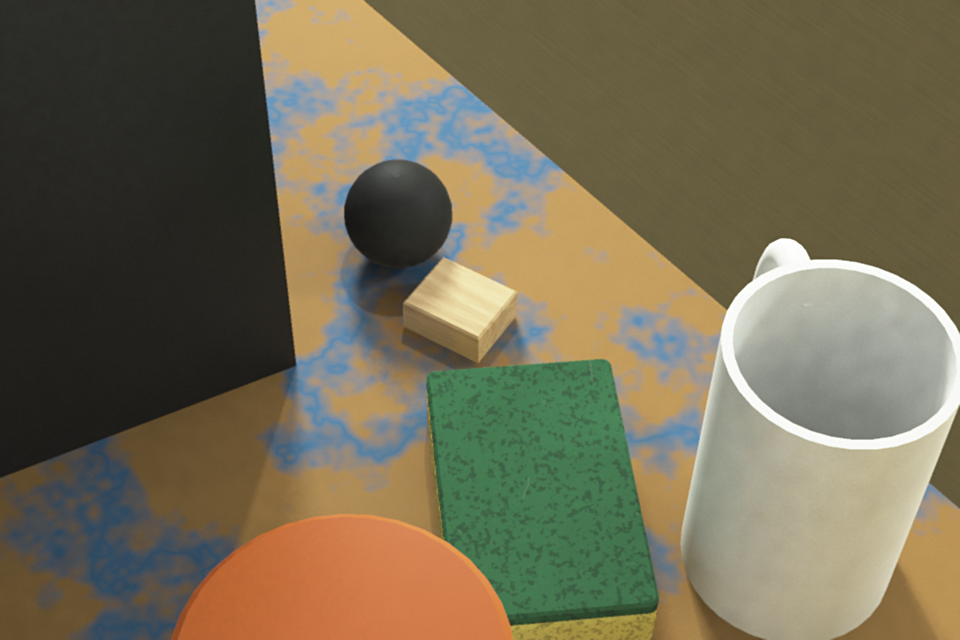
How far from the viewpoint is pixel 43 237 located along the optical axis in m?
0.47

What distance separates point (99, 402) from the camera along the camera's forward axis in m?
0.54

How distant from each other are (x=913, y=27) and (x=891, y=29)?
1.5cm

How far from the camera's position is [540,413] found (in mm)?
529

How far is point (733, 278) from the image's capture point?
1.03m

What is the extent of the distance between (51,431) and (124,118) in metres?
0.13

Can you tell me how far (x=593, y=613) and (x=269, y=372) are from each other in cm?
15.4

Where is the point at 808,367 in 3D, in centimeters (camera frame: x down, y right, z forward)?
(1.5, 10.2, 50.3)

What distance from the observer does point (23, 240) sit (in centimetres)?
47.1

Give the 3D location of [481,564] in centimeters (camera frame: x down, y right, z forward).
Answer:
(7.4, 0.0, 49.2)

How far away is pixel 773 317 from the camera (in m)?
0.48

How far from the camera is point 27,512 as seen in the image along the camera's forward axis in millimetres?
532

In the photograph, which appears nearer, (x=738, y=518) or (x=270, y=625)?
(x=270, y=625)

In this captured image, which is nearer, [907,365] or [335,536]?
[335,536]

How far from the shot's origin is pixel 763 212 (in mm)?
974

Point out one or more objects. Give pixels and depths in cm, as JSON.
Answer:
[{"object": "ball", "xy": [398, 213], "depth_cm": 57.5}, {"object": "sponge", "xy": [544, 497], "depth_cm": 50.8}]

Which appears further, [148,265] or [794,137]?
[794,137]

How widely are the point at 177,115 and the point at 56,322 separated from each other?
0.270 feet
